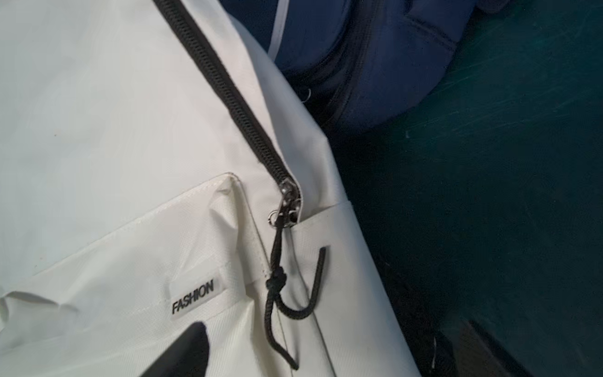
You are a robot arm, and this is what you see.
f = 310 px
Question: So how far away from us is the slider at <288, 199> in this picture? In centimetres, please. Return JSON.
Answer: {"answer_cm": 16.5}

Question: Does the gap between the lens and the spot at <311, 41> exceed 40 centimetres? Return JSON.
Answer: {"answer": false}

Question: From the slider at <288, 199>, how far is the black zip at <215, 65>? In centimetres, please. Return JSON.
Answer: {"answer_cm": 7.1}

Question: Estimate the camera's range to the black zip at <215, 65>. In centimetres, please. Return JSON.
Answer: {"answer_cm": 15.0}

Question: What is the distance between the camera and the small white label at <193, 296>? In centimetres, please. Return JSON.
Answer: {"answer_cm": 18.8}

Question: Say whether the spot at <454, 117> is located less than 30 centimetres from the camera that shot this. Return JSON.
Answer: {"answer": true}

